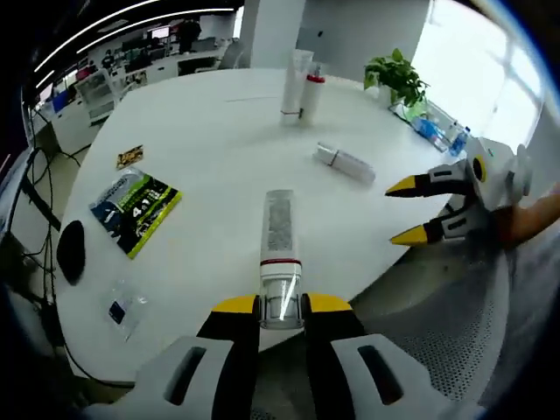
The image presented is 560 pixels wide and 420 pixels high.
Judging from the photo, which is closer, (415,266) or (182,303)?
(182,303)

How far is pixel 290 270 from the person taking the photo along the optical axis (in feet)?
0.38

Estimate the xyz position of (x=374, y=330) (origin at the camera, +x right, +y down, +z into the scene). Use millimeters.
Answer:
(105, 139, 163)

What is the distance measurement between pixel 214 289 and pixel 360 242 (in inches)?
7.52

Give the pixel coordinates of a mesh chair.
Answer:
(455, 332)

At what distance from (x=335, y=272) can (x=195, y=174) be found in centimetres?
24.3

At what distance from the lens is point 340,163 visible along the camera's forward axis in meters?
0.31

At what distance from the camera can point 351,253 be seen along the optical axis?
0.22 metres

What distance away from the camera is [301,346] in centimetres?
15.2

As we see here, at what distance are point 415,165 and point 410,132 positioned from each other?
35.1 centimetres

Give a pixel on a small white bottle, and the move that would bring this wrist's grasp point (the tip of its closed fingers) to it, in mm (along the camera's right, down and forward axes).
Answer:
(344, 162), offset (110, -135, 182)

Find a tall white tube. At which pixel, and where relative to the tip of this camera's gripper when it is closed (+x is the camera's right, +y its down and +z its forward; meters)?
(295, 83), offset (0.028, -0.310, 0.192)

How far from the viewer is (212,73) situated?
2.333 ft

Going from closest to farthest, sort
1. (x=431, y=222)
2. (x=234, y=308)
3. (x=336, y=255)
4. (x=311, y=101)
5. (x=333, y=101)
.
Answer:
(x=234, y=308) < (x=431, y=222) < (x=336, y=255) < (x=311, y=101) < (x=333, y=101)

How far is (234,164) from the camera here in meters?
0.29

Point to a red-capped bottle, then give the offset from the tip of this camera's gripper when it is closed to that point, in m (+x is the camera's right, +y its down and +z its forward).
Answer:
[311,94], offset (0.064, -0.304, 0.224)

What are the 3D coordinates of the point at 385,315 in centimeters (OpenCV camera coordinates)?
(12.5, 12.8, 17.5)

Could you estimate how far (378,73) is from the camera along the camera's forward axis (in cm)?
72.1

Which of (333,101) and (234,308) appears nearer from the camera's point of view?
(234,308)

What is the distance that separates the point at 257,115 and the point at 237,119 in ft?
0.18

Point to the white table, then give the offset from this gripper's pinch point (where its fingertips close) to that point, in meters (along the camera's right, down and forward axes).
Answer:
(210, 150), offset (-0.128, -0.159, 0.180)

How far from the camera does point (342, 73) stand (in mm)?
2227
